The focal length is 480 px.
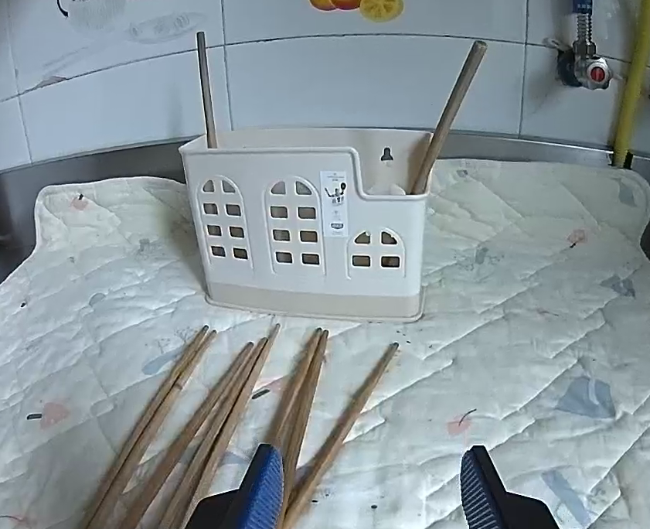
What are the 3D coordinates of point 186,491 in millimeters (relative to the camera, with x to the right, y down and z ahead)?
(-82, 126, 241)

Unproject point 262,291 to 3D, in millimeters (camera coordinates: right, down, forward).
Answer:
(-53, 22, 399)

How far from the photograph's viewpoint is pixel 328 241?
36.2 centimetres

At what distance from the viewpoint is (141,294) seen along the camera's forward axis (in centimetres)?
44.6

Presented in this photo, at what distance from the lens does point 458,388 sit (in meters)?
0.305

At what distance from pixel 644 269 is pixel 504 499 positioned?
0.470m

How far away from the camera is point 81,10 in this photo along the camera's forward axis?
49.2cm

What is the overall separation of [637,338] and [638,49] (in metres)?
0.321

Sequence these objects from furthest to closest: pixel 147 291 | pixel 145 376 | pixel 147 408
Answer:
1. pixel 147 291
2. pixel 145 376
3. pixel 147 408

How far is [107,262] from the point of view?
1.702ft

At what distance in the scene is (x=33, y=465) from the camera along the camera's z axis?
0.261m

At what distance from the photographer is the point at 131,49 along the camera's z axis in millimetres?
514

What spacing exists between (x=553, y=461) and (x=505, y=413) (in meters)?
0.049

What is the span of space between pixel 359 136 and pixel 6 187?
573mm

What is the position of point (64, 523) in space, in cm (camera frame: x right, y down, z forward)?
(-16.1, 14.5, 22.2)

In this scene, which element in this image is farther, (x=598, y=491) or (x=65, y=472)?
(x=65, y=472)

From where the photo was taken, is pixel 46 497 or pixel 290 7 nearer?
pixel 46 497

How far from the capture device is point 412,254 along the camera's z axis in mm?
357

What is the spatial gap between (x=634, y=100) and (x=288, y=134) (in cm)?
38.0

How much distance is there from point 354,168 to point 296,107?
0.775ft

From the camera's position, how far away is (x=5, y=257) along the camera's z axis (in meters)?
0.617

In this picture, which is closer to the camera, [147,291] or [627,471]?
[627,471]

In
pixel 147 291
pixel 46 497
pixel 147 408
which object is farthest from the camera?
pixel 147 291
